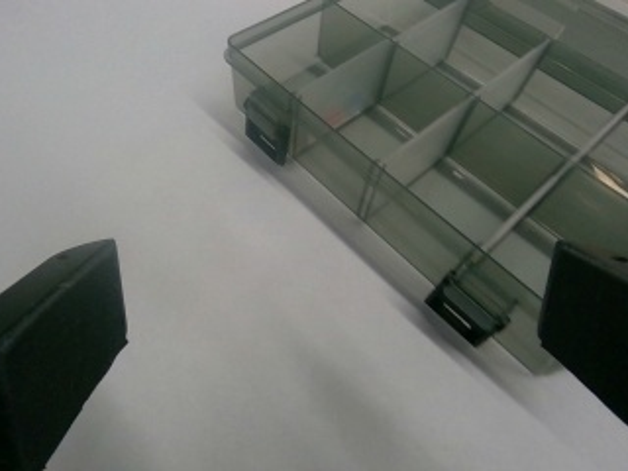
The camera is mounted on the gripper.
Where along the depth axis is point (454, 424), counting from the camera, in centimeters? approx. 16.1 centimeters
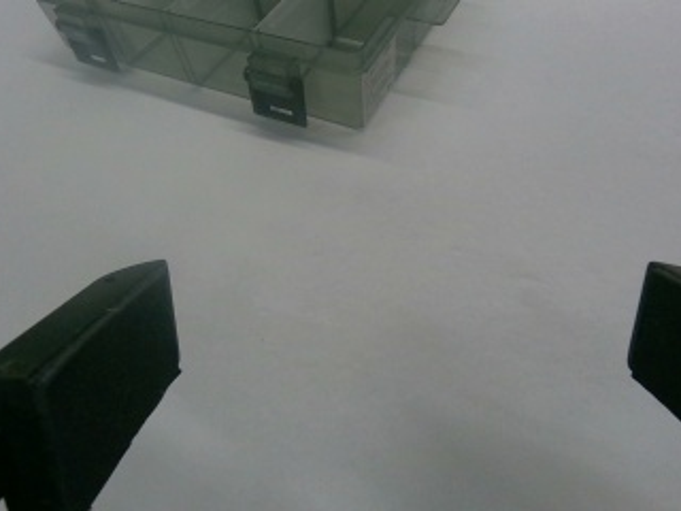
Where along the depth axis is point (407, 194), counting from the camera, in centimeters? approx. 19.3 centimeters
